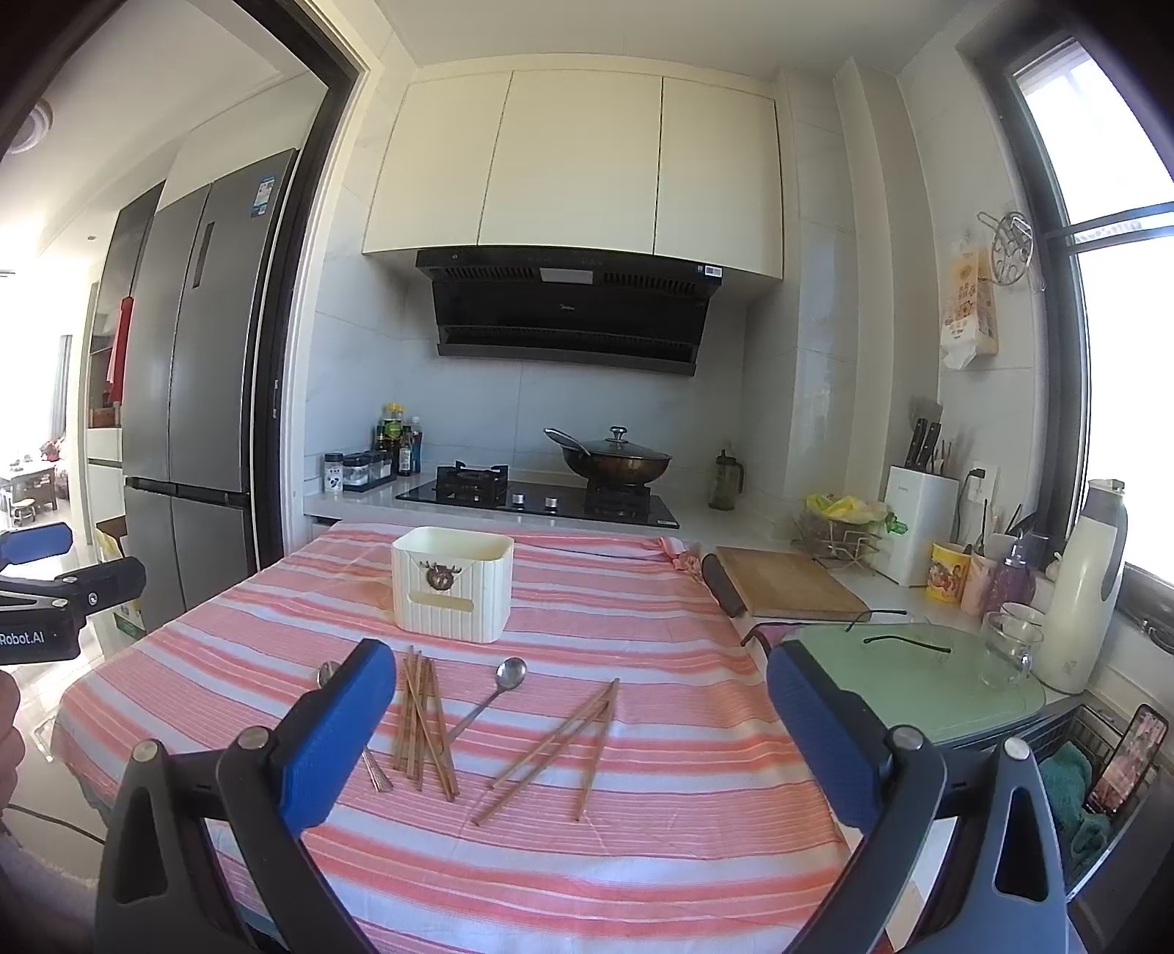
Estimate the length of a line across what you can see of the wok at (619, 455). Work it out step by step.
Real span: about 29.7 cm
Endpoints: (563, 454), (670, 456)
Apparent span = sqrt((670 - 563)^2 + (456 - 454)^2) = 107 px
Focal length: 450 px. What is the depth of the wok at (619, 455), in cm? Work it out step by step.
Distance = focal length * real span / apparent span = 450 * 29.7 / 107 = 124.9 cm
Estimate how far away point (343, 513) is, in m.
1.042
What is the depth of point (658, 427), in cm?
153.5
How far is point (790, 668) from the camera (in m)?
0.098
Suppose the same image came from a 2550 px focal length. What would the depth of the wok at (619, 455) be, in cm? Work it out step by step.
Distance = focal length * real span / apparent span = 2550 * 29.7 / 107 = 707.8 cm
